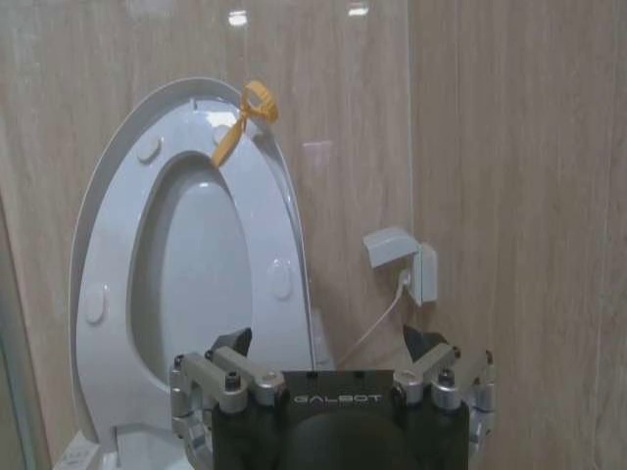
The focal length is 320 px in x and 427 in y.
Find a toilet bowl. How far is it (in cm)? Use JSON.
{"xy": [188, 255], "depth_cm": 54.9}
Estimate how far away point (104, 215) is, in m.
0.509
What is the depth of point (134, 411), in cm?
50.7
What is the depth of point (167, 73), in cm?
77.6
